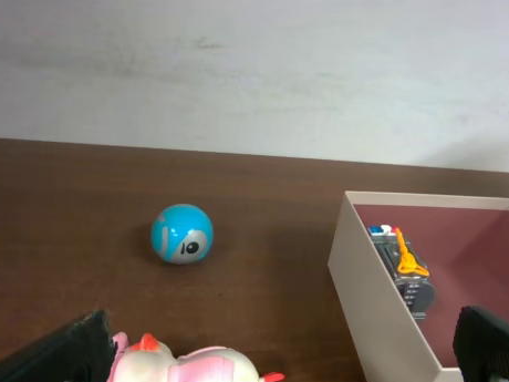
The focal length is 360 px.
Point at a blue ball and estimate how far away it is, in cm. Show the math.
Location: (182, 228)
Edge pixels: (152, 234), (213, 234)
Apparent size = 213 - 152 = 61 px
Physical size ≈ 5.6 cm
Distance from the camera = focal length × physical size / apparent size = 360 × 5.6 / 61 = 33.0 cm
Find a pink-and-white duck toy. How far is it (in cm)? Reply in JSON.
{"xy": [211, 374], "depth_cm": 21.0}
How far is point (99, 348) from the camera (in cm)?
8.9
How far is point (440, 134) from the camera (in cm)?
64.7
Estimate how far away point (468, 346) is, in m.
0.089
